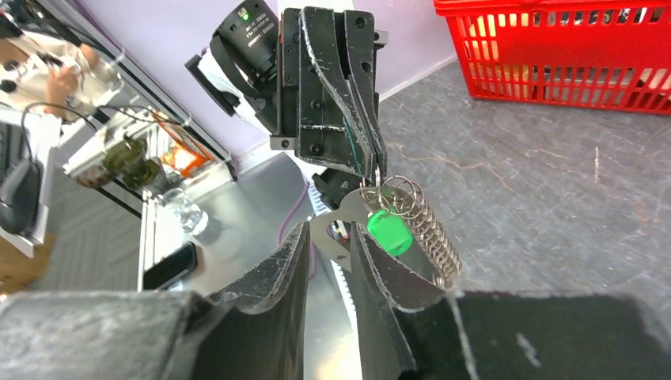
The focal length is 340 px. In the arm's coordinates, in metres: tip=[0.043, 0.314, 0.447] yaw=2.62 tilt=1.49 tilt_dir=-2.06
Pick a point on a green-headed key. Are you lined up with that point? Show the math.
Green-headed key: pixel (389, 232)
Spot straight below the gripper: (447, 363)
Gap right in the picture ≈ 0.017 m (as if seen from straight overhead; perspective puts the point's pixel left of the landing spot)
Gap up in the picture ≈ 0.016 m
Picture right, in the arm's axes = (cos(yaw), sin(yaw)) = (cos(2.62), sin(2.62)) = (-0.867, 0.498)
Picture up, in the arm's axes = (-sin(yaw), cos(yaw)) = (-0.498, -0.867)
Move = gap right * picture right + gap up * picture up = 0.017 * (-0.867, 0.498) + 0.016 * (-0.498, -0.867) = (-0.023, -0.005) m
Target = tip + move = (0.043, 0.314) + (-0.023, -0.005) = (0.020, 0.309) m
Distance to move = sqrt((-0.023)^2 + (-0.005)^2) = 0.024 m
Lined up (within 0.02 m)? 0.024 >= 0.02, so no
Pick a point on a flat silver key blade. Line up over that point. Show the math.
Flat silver key blade: pixel (334, 245)
Spot straight below the gripper: (447, 363)
Gap right in the picture ≈ -0.022 m
Gap up in the picture ≈ 0.023 m
Picture right, in the arm's axes = (cos(yaw), sin(yaw)) = (cos(2.62), sin(2.62)) = (-0.867, 0.498)
Picture up, in the arm's axes = (-sin(yaw), cos(yaw)) = (-0.498, -0.867)
Move = gap right * picture right + gap up * picture up = -0.022 * (-0.867, 0.498) + 0.023 * (-0.498, -0.867) = (0.008, -0.031) m
Target = tip + move = (0.043, 0.314) + (0.008, -0.031) = (0.051, 0.283) m
Distance to move = sqrt(0.008^2 + (-0.031)^2) = 0.032 m
Lined up already (within 0.02 m)? 0.032 >= 0.02, so no
